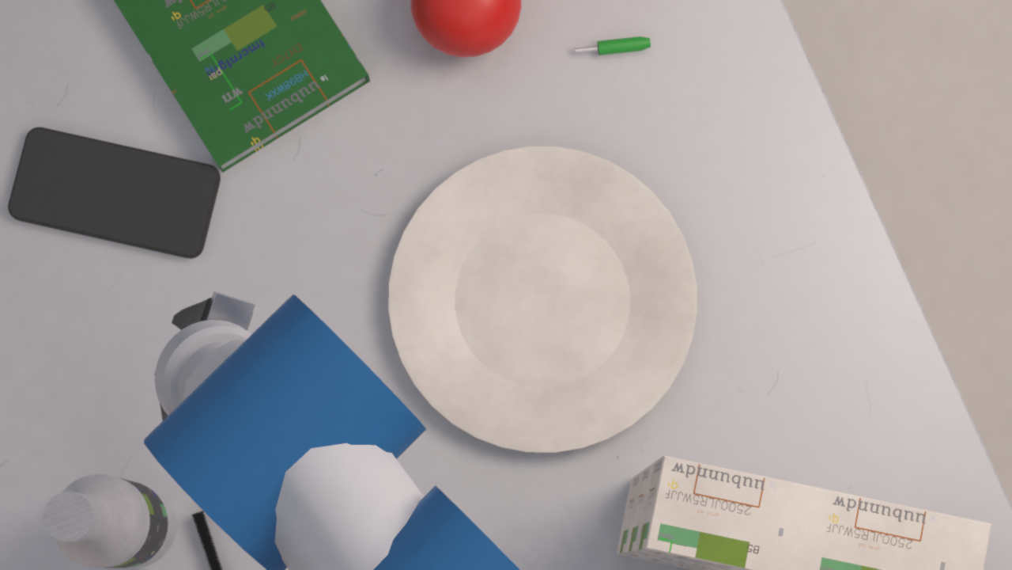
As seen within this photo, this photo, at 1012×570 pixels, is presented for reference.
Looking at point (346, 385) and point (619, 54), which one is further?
point (619, 54)

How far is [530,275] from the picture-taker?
4.880ft

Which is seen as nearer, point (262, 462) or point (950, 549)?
point (262, 462)

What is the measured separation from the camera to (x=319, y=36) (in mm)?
1494

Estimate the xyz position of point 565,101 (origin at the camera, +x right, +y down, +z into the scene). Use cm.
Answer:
(4.4, -13.5, 151.0)

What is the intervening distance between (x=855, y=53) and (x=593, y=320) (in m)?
0.804

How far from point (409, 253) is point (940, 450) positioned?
40.7 cm

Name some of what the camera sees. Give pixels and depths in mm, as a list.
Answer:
- plate [542, 299]: 1485 mm
- plug [617, 46]: 1505 mm

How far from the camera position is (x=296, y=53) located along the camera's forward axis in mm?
1492

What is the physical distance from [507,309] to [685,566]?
0.227m

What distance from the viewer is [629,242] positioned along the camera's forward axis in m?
1.487

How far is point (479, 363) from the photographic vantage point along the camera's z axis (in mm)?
1478

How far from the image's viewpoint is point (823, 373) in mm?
1483

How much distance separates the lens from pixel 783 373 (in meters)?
1.483

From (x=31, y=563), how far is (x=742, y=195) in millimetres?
575

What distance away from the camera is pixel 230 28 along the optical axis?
149.4 centimetres

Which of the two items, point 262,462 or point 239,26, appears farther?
point 239,26

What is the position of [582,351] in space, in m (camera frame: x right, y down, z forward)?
(0.055, 0.048, 1.480)
